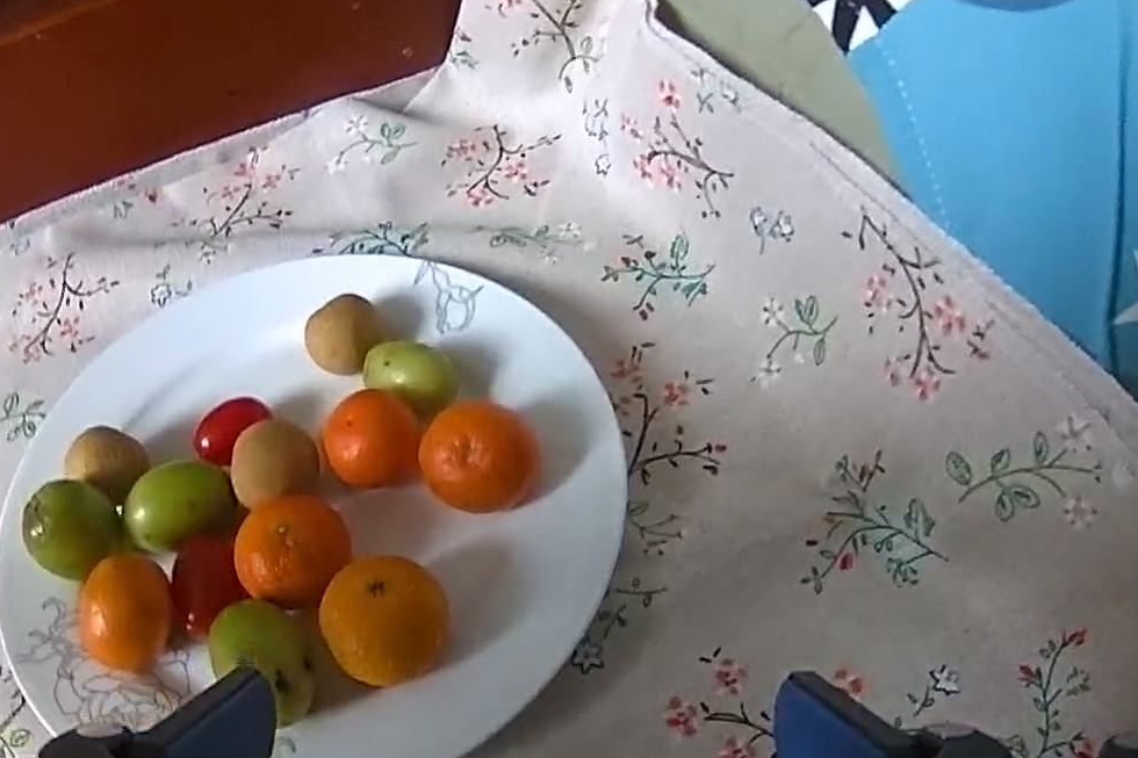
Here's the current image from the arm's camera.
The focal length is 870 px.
Q1. To carry the green fruit located at <67, 522> over to the smaller orange located at <480, 460>, should the arm head toward the left side of the frame?
A1. No

Q2. Which side of the green fruit located at <67, 522> would you tap to send it toward the middle of the picture, left or right?
A2. Left

